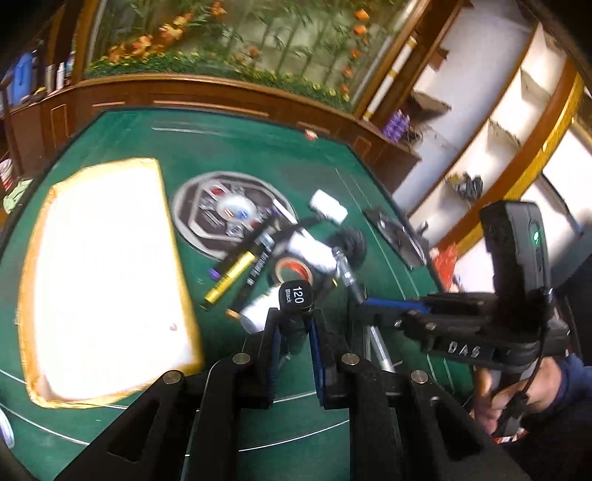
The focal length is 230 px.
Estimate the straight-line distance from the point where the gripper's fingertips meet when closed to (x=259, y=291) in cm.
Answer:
13.4

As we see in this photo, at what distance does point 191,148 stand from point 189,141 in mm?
33

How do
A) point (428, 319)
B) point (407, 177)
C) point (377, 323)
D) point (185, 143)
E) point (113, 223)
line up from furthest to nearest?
point (407, 177), point (185, 143), point (113, 223), point (377, 323), point (428, 319)

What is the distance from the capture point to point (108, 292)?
0.145 meters

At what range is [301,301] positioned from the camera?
0.118m

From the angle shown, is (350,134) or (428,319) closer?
(428,319)

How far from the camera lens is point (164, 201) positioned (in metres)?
0.225

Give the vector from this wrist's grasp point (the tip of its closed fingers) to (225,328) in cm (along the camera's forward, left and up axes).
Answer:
(8.7, 6.8, -4.1)

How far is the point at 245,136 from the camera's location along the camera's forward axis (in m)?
0.488

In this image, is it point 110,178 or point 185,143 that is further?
point 185,143

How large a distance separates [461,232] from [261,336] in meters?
1.415

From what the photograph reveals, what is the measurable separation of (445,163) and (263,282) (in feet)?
5.418

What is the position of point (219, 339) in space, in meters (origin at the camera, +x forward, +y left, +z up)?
(0.208, 0.073, -0.084)

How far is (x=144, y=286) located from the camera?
16.0cm

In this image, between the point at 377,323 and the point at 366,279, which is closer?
the point at 377,323

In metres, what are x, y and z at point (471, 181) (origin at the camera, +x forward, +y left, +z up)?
(0.958, -1.037, 0.424)

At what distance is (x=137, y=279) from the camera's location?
0.528 feet

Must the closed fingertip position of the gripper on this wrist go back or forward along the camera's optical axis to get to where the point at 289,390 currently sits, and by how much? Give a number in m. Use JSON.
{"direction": "forward", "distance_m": 0.070}

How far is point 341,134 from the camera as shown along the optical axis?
1348 mm

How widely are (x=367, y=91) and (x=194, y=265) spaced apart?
1.508m

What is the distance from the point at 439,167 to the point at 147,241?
69.69 inches

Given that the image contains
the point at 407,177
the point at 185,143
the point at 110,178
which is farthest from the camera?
the point at 407,177

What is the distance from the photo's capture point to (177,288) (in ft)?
0.564

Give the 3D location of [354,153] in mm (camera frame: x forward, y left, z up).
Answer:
(675, -204, 335)

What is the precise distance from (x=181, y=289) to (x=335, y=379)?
150 mm

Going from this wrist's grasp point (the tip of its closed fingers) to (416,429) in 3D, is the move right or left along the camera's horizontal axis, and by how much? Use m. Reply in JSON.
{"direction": "right", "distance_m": 0.037}

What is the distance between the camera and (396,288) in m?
0.356
